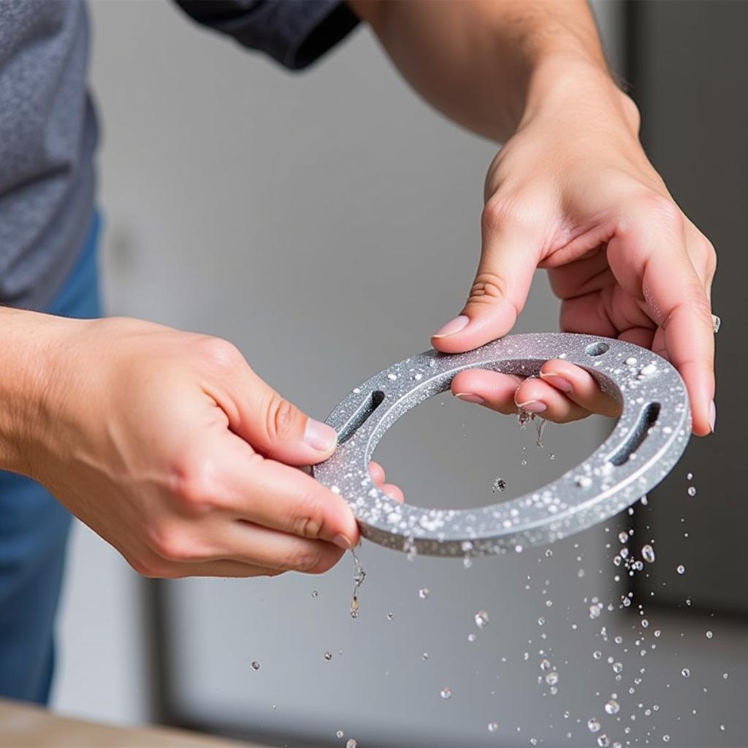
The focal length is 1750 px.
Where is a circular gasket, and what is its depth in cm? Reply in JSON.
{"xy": [537, 509], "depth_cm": 76.8}
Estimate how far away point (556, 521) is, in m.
0.760
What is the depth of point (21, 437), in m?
0.860
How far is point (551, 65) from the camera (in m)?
1.030
